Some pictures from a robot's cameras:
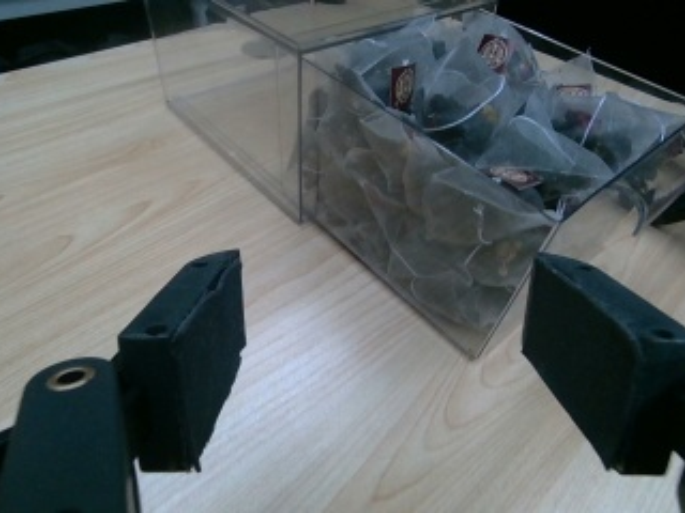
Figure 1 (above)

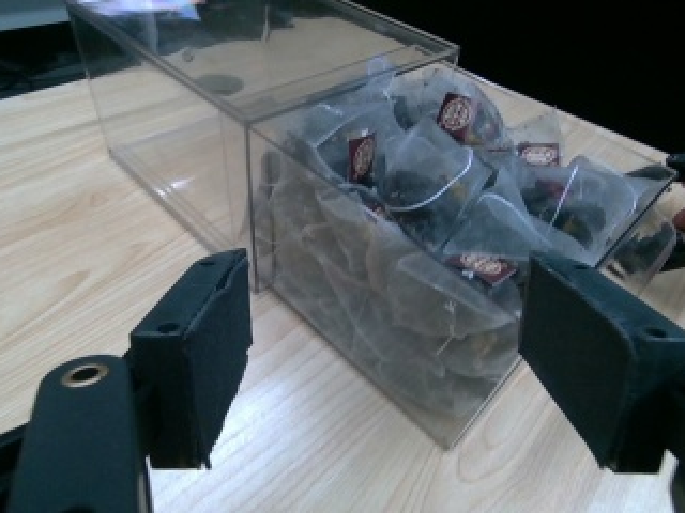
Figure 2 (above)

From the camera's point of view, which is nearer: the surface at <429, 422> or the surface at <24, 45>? The surface at <429, 422>
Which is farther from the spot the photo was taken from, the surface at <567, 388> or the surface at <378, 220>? The surface at <378, 220>
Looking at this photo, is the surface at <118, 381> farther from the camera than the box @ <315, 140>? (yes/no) No
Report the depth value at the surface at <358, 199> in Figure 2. 0.181 m
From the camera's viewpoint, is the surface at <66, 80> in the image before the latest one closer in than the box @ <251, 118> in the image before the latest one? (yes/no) No
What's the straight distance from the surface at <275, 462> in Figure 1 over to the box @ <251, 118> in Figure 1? 0.191 m
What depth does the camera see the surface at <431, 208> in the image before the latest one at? 0.207 m
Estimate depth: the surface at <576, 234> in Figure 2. 0.198 m
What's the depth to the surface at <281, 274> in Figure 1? 0.264 m
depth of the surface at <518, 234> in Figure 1 0.181 m
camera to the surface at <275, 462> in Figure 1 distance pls 0.192 m
